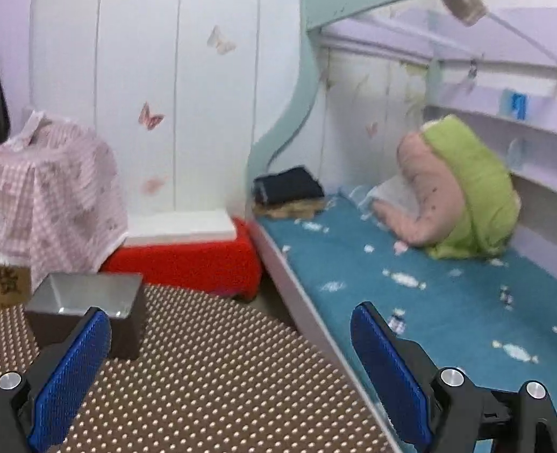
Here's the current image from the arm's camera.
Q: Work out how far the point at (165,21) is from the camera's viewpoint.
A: 1.33 meters
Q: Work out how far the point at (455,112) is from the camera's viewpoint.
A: 1.69 meters
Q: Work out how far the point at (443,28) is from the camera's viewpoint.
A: 1.64 meters
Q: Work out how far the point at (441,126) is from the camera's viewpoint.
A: 1.41 meters
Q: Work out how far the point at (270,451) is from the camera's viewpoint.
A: 0.27 meters
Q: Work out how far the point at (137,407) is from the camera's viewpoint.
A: 0.29 meters
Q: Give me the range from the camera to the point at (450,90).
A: 1.74 meters
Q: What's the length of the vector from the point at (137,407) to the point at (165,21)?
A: 1.63 meters
